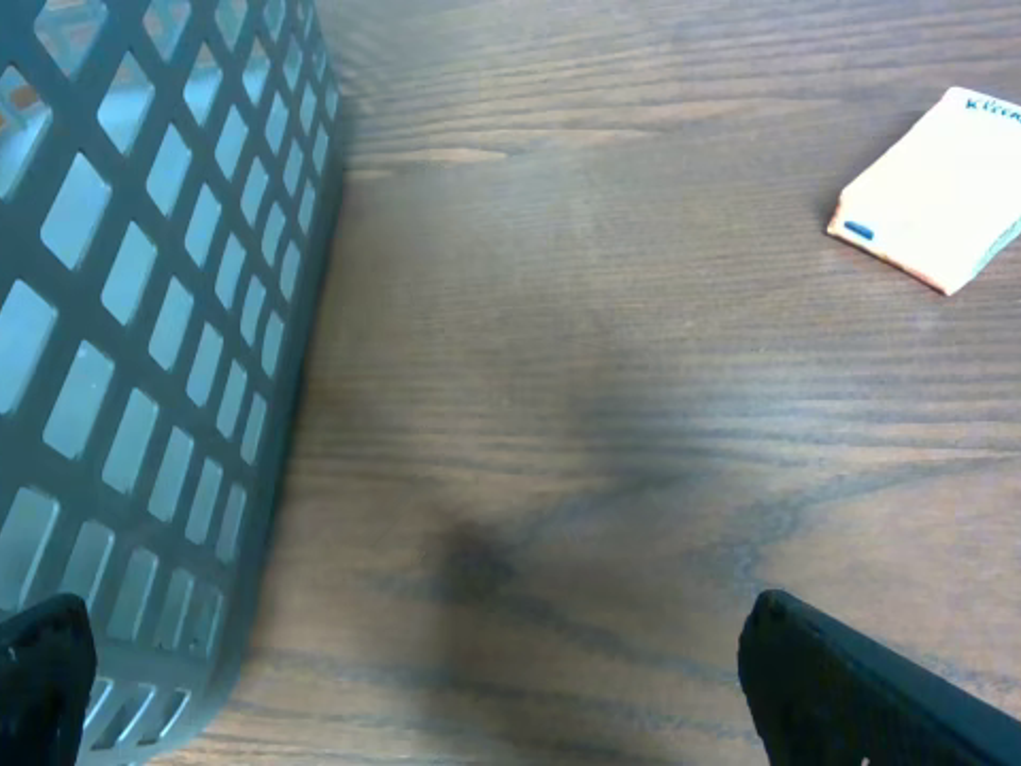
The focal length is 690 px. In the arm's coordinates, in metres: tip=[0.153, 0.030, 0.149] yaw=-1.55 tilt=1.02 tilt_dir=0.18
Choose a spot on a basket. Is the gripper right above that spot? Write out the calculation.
Basket: at (35, 184)
Where the gripper would land: (526, 727)
Gap right in the image ~ -0.072 m
Gap up in the image ~ 0.084 m
Image right, in the arm's axes = (cos(yaw), sin(yaw)) = (cos(-1.55), sin(-1.55)) = (0.021, -1.000)
Image up, in the arm's axes = (-sin(yaw), cos(yaw)) = (1.000, 0.021)
Move = gap right * image right + gap up * image up = -0.072 * (0.021, -1.000) + 0.084 * (1.000, 0.021) = (0.082, 0.074) m
New position = tip + move = (0.153, 0.030) + (0.082, 0.074) = (0.235, 0.104) m
Distance to move = sqrt(0.082**2 + 0.074**2) = 0.110 m
Lined up (within 0.02 m)? 0.110 >= 0.02, so no
